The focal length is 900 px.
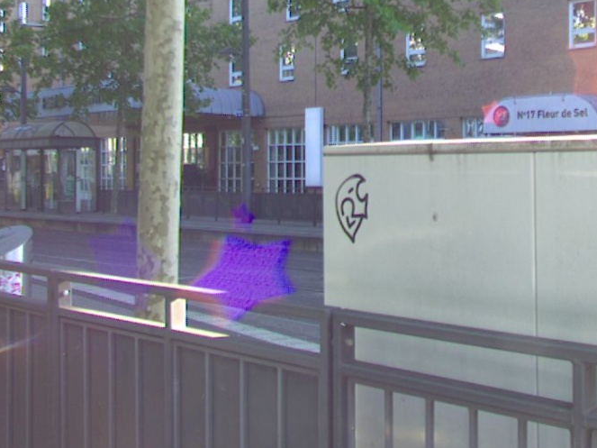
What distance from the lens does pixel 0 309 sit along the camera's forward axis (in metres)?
9.48

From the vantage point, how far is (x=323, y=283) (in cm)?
1346

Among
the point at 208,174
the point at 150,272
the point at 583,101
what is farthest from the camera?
the point at 208,174

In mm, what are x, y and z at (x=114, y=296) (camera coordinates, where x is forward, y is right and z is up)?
(10506, -2070, -783)

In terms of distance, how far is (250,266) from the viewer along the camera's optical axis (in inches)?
650

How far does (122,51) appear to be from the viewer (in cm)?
2966

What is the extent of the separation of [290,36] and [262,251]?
24.5 m

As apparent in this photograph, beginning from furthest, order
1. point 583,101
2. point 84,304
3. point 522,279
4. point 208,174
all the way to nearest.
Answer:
point 208,174
point 583,101
point 522,279
point 84,304

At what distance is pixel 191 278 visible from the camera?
14.5 meters

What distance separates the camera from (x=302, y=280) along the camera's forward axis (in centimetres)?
1375

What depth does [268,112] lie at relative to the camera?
43.4 meters

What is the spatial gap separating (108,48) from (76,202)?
589 cm

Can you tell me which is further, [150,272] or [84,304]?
[150,272]

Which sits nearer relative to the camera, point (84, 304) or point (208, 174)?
point (84, 304)

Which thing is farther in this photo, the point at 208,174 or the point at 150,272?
the point at 208,174

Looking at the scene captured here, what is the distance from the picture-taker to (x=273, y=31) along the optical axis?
4290cm

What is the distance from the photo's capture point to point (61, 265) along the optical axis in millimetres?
16722

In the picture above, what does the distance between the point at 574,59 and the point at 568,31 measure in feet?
3.45

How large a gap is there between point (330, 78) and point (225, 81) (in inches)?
973

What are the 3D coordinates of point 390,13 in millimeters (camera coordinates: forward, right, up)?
(18268, 1913, 4243)

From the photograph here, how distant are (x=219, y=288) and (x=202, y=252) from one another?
6634 millimetres

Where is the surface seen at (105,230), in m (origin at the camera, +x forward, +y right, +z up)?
(24.57, -5.10, -0.14)

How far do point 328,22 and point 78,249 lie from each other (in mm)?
7669
